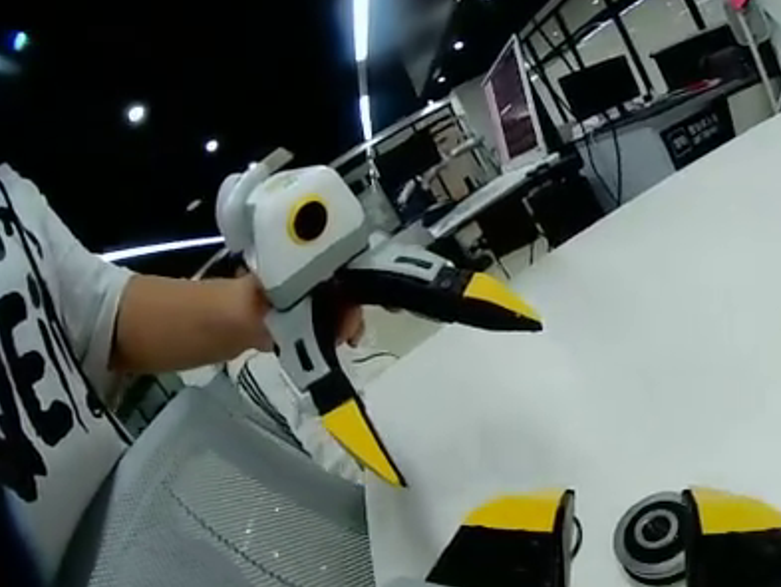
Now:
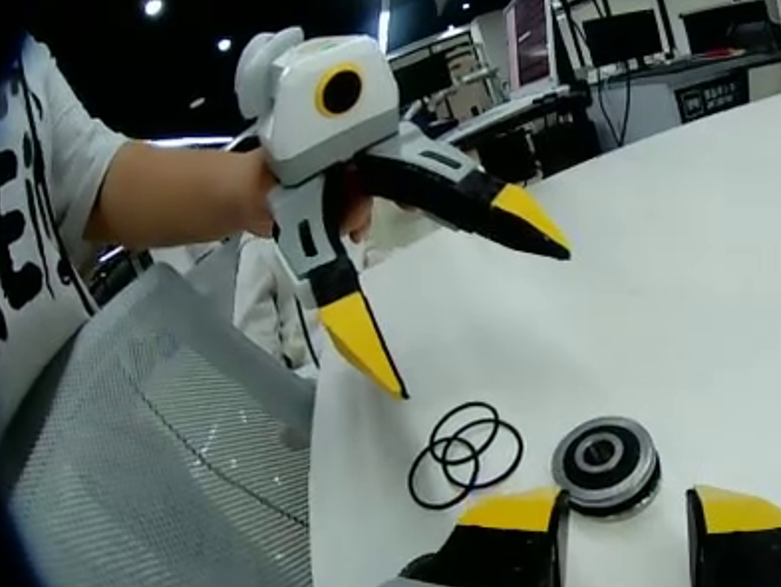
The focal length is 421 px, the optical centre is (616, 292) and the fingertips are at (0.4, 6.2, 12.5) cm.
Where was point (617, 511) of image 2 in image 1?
[674, 580]
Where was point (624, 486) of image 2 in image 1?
[680, 558]
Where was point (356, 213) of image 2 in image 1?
[349, 322]
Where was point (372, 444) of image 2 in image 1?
[400, 538]
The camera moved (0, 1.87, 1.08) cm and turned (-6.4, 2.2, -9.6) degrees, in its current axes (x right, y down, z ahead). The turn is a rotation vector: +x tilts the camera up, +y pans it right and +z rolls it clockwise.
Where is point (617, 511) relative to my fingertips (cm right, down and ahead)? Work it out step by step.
Same point in image 1: (674, 580)
Lens distortion: too large to triangulate
Estimated depth ≈ 14.3 cm
Right of the camera ≈ 0.0 cm
Down from the camera ≈ 8.2 cm
From the fingertips = (right, down, depth) - fingertips = (0.0, 8.2, 14.3) - (0.4, 6.2, 12.5) = (-0.4, 2.0, 1.8) cm
Between the fingers? no
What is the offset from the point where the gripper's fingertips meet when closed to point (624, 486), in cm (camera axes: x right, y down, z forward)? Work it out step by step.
Same point in image 1: (680, 558)
Lens distortion: too large to triangulate
Estimated depth ≈ 14.2 cm
Right of the camera ≈ 0.3 cm
Down from the camera ≈ 7.1 cm
From the fingertips = (right, down, depth) - fingertips = (0.3, 7.1, 14.2) - (0.4, 6.2, 12.5) = (-0.1, 0.9, 1.7) cm
Between the fingers? no
